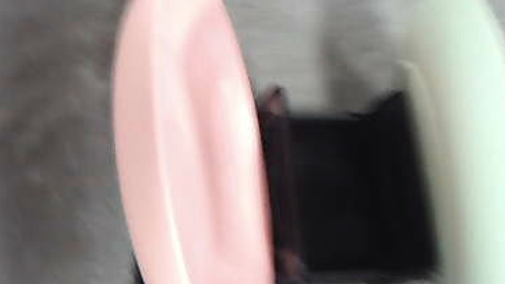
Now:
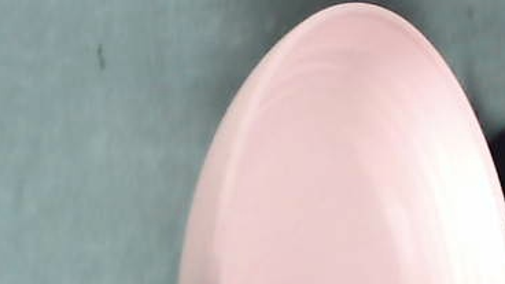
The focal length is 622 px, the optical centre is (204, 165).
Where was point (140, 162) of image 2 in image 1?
out of view
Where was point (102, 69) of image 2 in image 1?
out of view
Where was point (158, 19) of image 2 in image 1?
out of view
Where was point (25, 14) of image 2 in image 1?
out of view
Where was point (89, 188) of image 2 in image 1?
out of view
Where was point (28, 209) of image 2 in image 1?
out of view
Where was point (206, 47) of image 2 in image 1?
out of view
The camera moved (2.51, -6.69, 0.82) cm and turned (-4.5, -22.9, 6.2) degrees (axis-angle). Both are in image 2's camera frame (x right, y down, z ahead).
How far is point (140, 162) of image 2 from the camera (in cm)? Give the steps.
Same point in image 1: out of view, so can't triangulate
Depth by eye ≈ 39.6 cm
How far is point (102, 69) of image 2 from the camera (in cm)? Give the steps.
Same point in image 1: out of view, so can't triangulate
Depth by eye ≈ 41.1 cm
